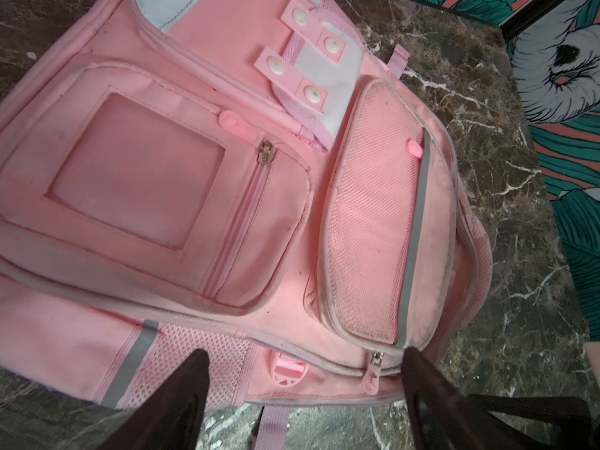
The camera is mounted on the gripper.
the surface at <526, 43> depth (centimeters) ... 55.3
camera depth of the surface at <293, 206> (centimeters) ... 17.1
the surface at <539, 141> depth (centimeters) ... 55.7
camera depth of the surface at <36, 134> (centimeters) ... 13.6
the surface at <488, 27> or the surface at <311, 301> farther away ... surface at <488, 27>
